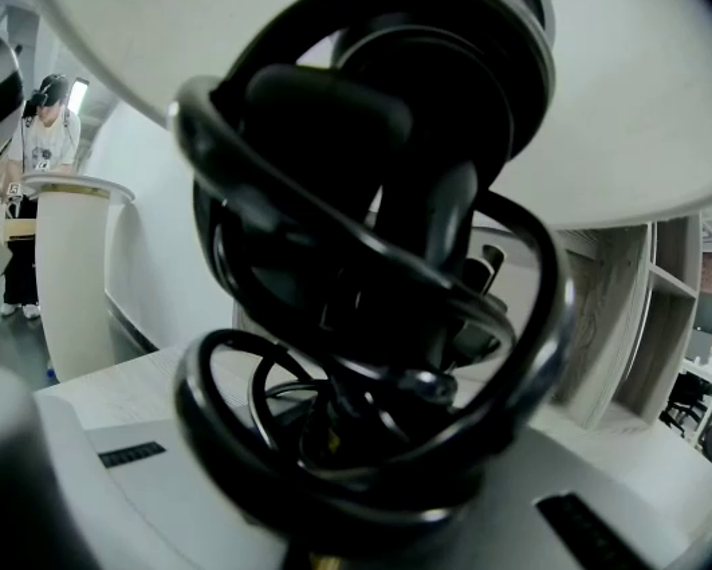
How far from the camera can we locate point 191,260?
52.8cm

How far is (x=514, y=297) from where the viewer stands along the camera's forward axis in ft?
1.036

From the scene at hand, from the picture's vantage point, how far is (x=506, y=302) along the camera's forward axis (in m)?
0.321

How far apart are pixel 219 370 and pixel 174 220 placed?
2.129 ft

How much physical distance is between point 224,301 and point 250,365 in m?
0.331

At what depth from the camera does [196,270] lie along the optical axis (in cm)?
52.4

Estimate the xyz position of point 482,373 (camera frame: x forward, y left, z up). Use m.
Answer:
(0.336, -0.241, -0.167)

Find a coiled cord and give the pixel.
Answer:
(381,282)

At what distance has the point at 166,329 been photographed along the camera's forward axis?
61.1 cm

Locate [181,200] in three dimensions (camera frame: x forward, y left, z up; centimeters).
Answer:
(52.4, 59.2, 29.4)

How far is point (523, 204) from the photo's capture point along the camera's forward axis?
0.297 metres

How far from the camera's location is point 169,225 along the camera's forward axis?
1.811 feet

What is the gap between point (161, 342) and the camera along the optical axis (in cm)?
63.9
